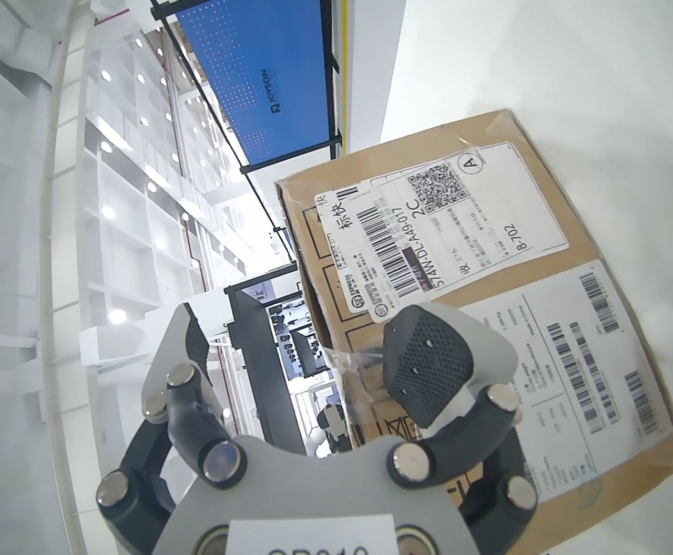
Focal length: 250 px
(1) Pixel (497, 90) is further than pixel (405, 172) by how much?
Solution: About 27 mm.
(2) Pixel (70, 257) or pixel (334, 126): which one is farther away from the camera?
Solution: Pixel (70, 257).
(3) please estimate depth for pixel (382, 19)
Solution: About 1235 mm.
